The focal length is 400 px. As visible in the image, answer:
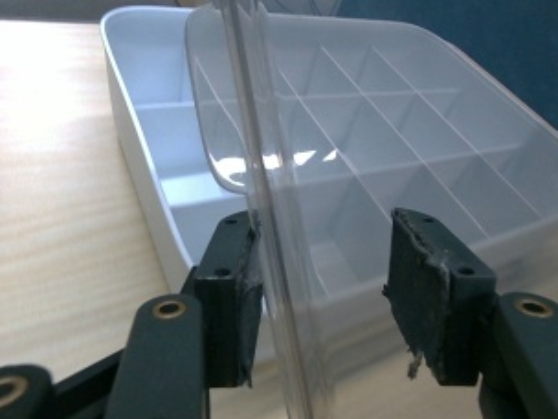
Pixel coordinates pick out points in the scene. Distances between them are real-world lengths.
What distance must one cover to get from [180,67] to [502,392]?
29.5 cm

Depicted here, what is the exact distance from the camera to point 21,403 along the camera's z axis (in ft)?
0.172

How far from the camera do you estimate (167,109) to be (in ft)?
0.824

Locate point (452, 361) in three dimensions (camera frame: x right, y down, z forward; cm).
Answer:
(3.2, 2.8, 7.3)

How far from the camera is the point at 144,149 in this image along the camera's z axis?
186 millimetres

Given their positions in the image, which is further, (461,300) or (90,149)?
(90,149)

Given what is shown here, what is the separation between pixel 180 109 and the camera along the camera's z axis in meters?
0.255

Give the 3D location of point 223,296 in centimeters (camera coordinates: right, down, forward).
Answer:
(-1.0, 1.6, 7.1)

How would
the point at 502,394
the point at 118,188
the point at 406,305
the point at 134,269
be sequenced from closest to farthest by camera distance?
the point at 502,394 → the point at 406,305 → the point at 134,269 → the point at 118,188

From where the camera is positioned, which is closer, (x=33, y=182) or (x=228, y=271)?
(x=228, y=271)

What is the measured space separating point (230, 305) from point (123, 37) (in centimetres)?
25.6

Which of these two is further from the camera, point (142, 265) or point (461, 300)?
point (142, 265)

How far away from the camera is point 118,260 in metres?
0.235

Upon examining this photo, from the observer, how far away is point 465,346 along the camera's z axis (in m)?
0.072

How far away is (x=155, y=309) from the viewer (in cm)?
6.8

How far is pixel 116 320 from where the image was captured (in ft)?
0.697

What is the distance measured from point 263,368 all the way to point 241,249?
155mm

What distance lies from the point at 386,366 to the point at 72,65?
330mm

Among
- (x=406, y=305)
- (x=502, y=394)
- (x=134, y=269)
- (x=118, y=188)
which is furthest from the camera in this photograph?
(x=118, y=188)

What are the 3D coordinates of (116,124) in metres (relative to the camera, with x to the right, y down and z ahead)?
(-0.113, -0.060, 0.283)

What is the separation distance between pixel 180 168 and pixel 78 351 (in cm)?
13.4

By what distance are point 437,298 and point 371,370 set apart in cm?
16.0

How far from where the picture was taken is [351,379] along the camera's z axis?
209 mm
